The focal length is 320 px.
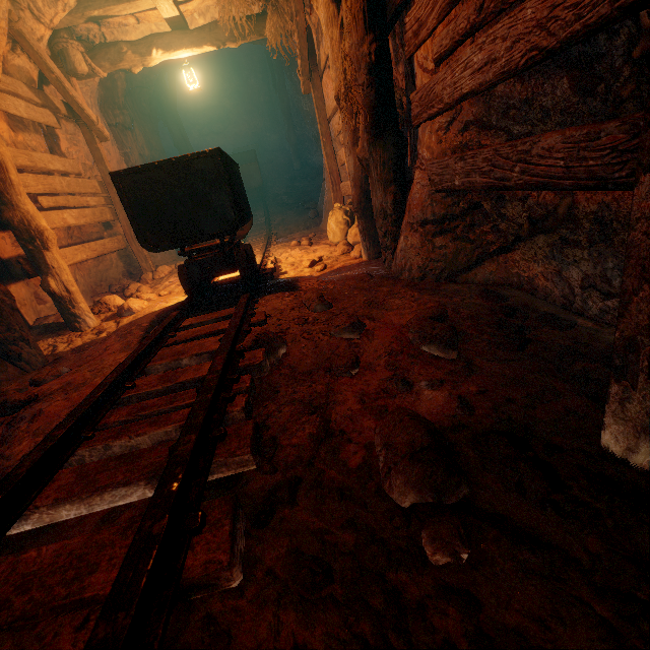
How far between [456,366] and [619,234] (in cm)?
107

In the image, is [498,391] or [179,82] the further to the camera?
[179,82]

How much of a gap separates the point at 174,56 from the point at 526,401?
753cm

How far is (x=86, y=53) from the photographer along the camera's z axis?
5.47 m

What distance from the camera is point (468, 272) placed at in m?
2.69

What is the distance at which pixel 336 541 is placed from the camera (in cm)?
109

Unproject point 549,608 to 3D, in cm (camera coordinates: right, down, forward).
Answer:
(57, 72, 82)

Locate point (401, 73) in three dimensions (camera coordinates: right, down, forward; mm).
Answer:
(765, -2508, 3242)

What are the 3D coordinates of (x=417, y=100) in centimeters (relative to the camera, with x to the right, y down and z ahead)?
(74, -178, 257)

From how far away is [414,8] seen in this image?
229 centimetres

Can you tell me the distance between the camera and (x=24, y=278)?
193 inches

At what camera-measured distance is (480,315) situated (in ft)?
7.30

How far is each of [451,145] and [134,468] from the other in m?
2.84

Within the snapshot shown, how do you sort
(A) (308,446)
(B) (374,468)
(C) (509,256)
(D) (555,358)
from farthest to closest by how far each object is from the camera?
(C) (509,256), (D) (555,358), (A) (308,446), (B) (374,468)

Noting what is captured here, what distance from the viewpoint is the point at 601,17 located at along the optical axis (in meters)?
1.13

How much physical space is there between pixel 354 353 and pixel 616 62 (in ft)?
6.23

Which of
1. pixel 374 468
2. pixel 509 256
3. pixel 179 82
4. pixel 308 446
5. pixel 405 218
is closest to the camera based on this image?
pixel 374 468

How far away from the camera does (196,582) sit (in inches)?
34.6

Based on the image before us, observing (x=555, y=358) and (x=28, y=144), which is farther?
(x=28, y=144)

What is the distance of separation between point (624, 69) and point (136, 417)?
2.88 metres

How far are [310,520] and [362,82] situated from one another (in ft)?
10.8

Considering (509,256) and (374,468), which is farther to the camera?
(509,256)

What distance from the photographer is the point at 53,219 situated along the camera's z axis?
4691 mm
